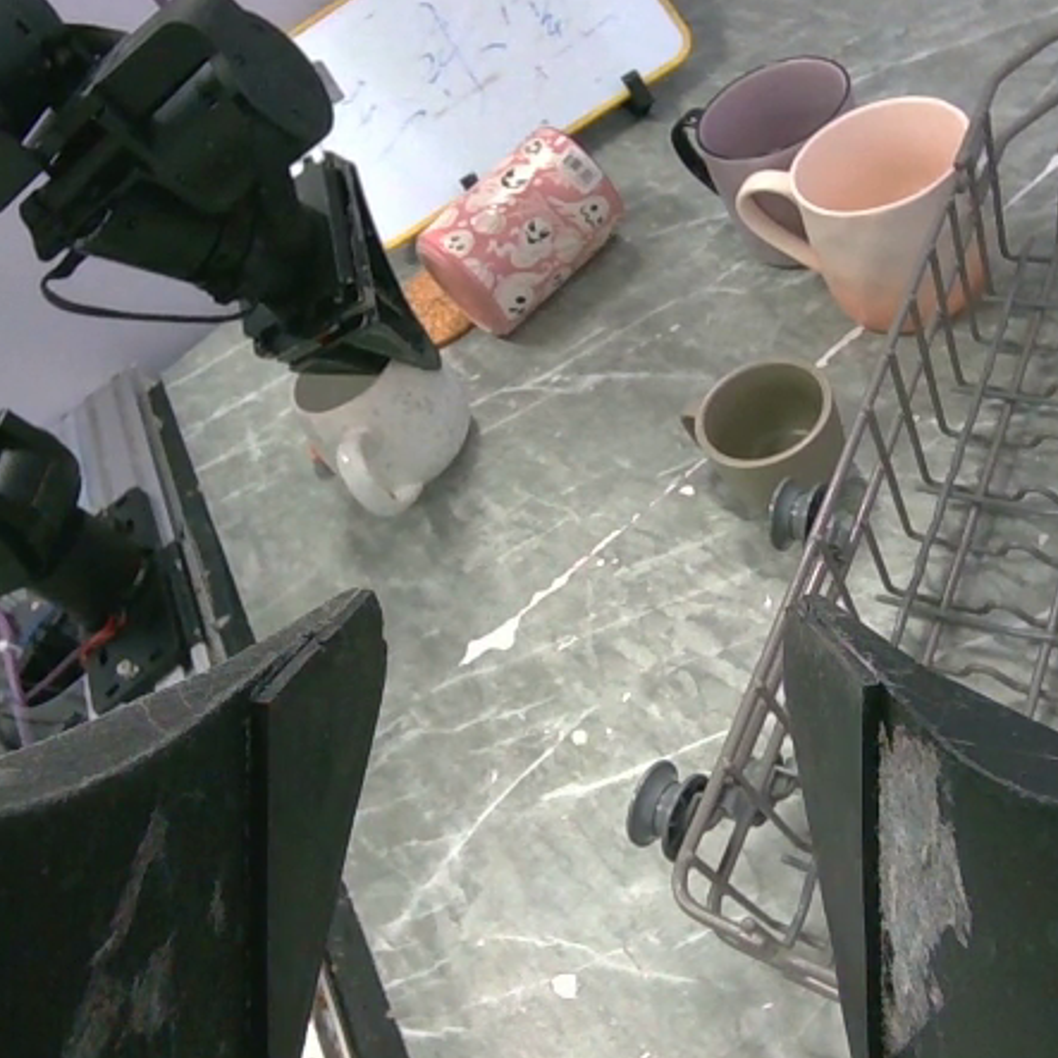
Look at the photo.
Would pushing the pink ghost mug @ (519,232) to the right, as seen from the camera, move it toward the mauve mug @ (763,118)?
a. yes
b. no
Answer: a
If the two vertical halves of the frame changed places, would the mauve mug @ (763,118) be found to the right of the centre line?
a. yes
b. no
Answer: b
